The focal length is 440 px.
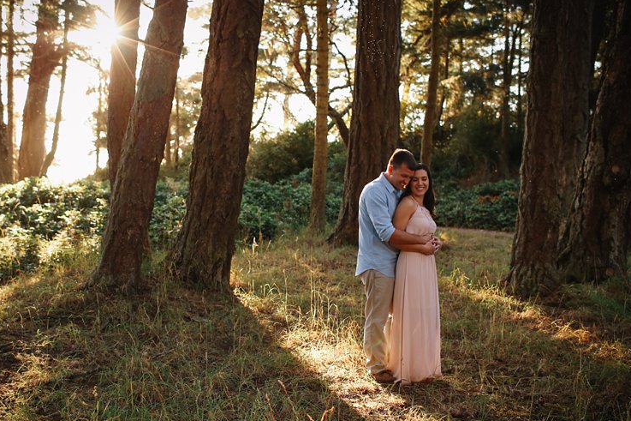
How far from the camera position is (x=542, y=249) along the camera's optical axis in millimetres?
7030

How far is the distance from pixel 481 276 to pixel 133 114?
6.39 meters

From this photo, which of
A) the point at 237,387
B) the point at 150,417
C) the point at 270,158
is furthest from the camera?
the point at 270,158

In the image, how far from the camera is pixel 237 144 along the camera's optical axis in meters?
6.35

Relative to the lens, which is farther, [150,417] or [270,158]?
[270,158]

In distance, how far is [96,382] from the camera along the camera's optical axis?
3.86 m

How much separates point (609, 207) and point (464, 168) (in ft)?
58.4

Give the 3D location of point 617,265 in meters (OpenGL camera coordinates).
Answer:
(4.90, -0.90, -7.57)

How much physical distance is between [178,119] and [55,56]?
16215mm

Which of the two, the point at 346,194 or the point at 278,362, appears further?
the point at 346,194

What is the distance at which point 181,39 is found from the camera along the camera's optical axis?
6.03 metres

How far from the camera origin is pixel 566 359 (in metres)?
4.82

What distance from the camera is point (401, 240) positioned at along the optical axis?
412 centimetres

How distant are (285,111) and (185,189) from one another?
10.5 m

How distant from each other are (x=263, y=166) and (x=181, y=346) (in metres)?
21.0

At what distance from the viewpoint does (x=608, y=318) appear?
20.1 feet

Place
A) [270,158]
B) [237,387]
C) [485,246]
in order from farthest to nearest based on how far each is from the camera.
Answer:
[270,158]
[485,246]
[237,387]

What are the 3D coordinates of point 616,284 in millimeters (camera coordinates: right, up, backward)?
(4683, -1164, -7259)

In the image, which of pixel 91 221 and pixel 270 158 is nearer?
pixel 91 221

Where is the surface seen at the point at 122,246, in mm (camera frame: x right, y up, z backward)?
(-2566, -478, -5737)

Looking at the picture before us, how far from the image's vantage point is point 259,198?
14650 millimetres

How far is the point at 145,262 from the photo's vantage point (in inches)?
289

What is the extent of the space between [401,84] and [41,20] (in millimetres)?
20211
